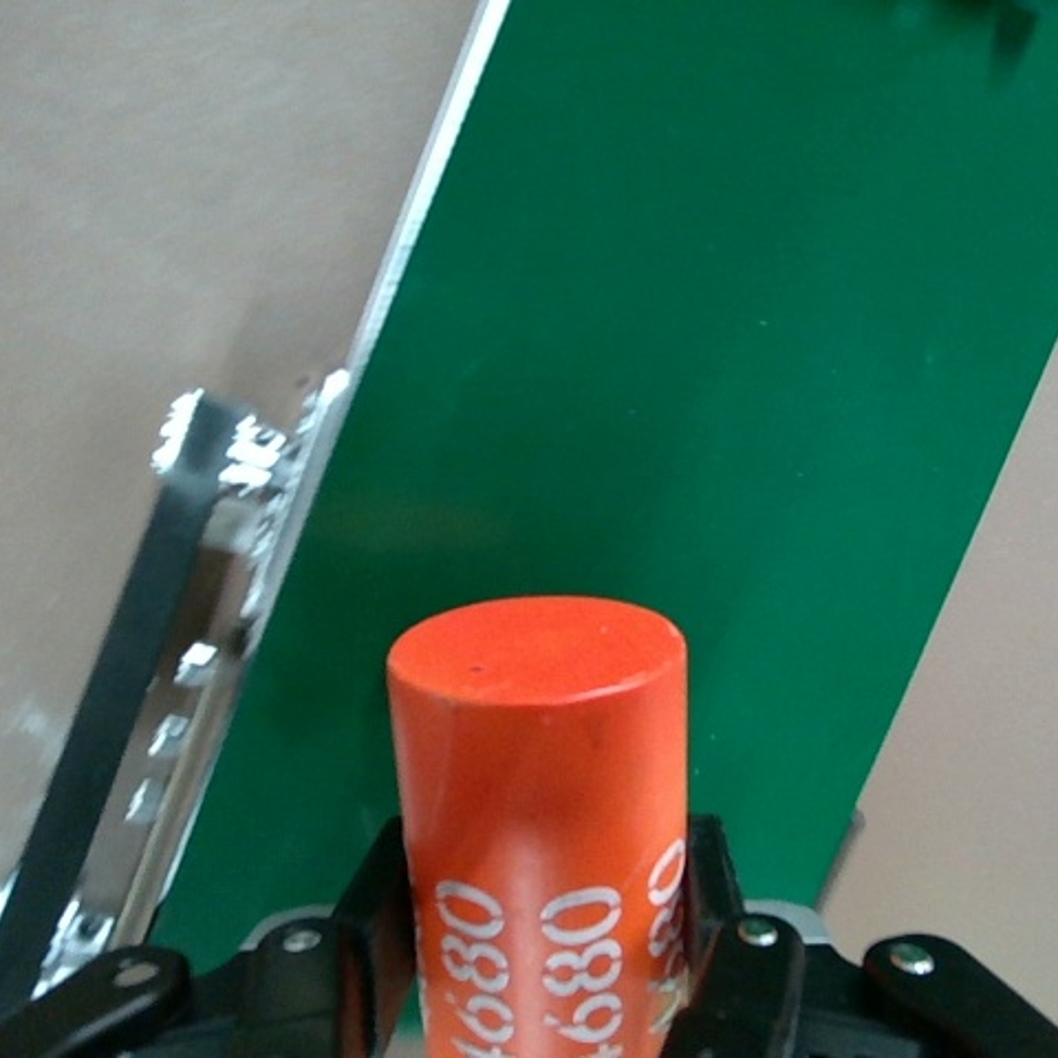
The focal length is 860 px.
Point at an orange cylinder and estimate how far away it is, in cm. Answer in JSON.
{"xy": [536, 706], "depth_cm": 11.4}
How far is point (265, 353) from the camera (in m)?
0.21
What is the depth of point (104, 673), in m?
0.17
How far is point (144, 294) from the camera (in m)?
0.20
